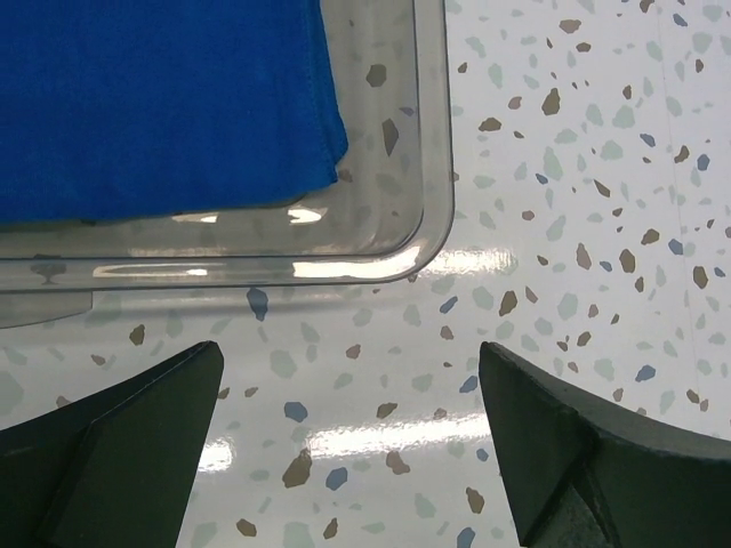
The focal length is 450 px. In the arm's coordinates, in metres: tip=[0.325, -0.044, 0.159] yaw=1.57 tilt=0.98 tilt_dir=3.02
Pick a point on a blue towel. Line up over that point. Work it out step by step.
Blue towel: at (145, 107)
Where the gripper would land: (315, 341)
Offset right in the image ~ -0.108 m
Offset up in the image ~ 0.141 m
Image right, in the arm's axes = (cos(yaw), sin(yaw)) = (cos(1.57), sin(1.57)) = (0.001, 1.000)
Image up, in the arm's axes = (-sin(yaw), cos(yaw)) = (-1.000, 0.001)
Move = offset right * image right + offset up * image up = -0.108 * (0.001, 1.000) + 0.141 * (-1.000, 0.001) = (-0.141, -0.108) m
Target = tip + move = (0.325, -0.044) + (-0.141, -0.108) = (0.184, -0.152) m
Length of the move = sqrt((-0.141)**2 + (-0.108)**2) = 0.178 m
Lined up already (within 0.02 m)? 0.178 >= 0.02, so no
